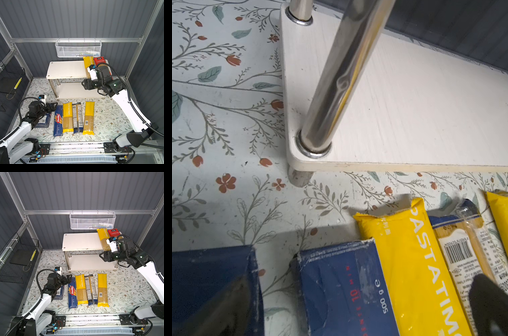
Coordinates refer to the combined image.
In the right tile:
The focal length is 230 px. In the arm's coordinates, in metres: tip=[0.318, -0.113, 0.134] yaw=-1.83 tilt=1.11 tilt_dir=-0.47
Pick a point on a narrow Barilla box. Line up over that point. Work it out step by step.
Narrow Barilla box: pixel (344, 298)
Spot straight below the gripper: (309, 304)
Error right in the image ≈ 0.026 m
Error up in the image ≈ 0.004 m
Image right, in the arm's axes = (cos(yaw), sin(yaw)) = (cos(-1.83), sin(-1.83)) = (-0.256, -0.967)
Image up, in the arm's axes = (-sin(yaw), cos(yaw)) = (0.967, -0.256)
Move = error right × image right + error up × image up = 0.026 × (-0.256, -0.967) + 0.004 × (0.967, -0.256) = (-0.003, -0.026) m
Target = tip + move = (0.318, -0.113) + (-0.003, -0.026) = (0.315, -0.139) m
Length of the move = √((-0.003)² + (-0.026)²) = 0.026 m
Lined up before the move (within 0.02 m)? 0.026 ≥ 0.02, so no
